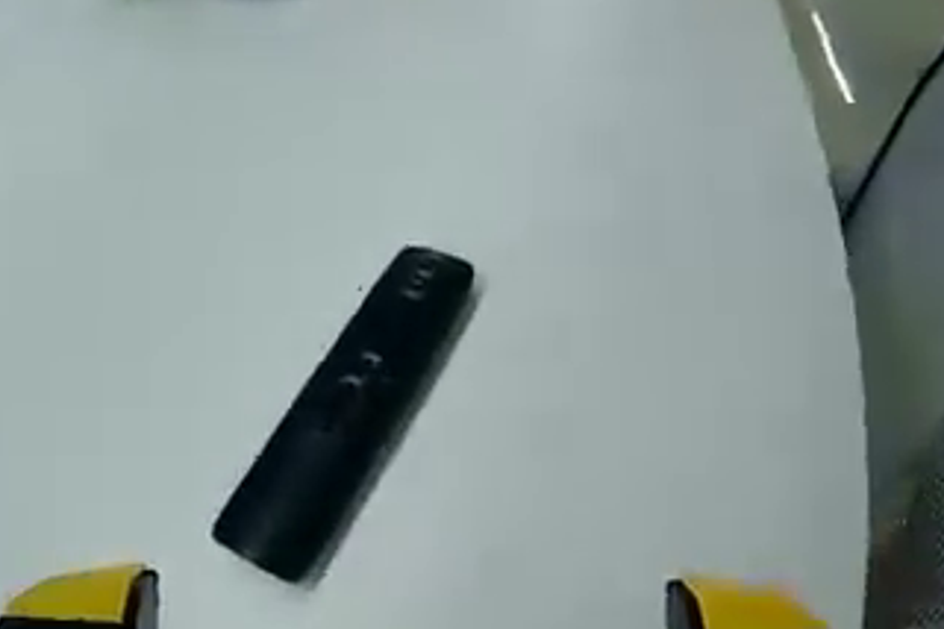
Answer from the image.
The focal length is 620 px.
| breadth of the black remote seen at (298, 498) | 0.036 meters. |
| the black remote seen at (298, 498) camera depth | 0.202 meters. |
